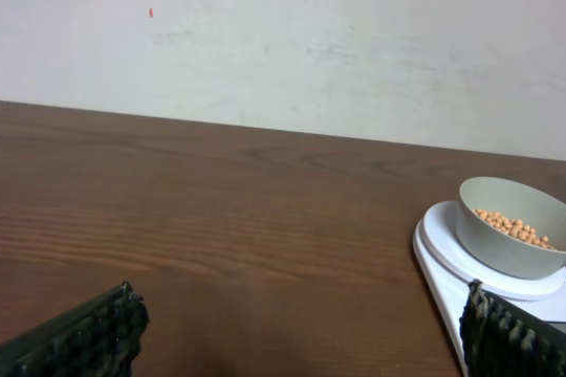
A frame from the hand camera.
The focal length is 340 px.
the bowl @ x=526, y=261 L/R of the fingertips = right
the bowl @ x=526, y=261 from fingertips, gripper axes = 18.9 centimeters to the right; 11.0 centimeters down; 16.1 centimeters forward
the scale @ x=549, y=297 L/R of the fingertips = right
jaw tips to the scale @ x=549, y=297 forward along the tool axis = 16.7 centimeters
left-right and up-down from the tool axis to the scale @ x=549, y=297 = 22.7 centimeters to the right; 15.7 centimeters down
